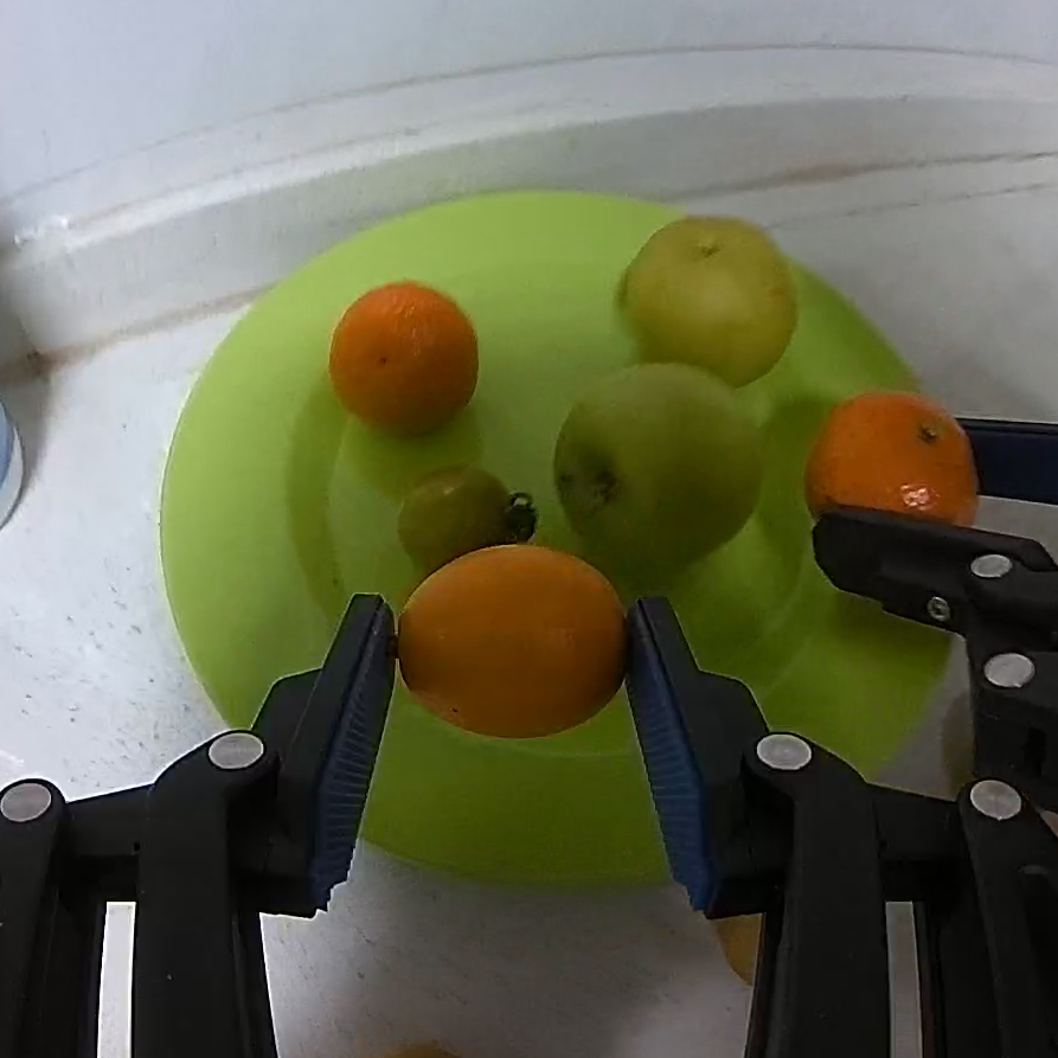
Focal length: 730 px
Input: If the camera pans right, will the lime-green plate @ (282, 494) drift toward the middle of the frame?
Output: no
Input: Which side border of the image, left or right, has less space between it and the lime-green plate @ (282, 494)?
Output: left
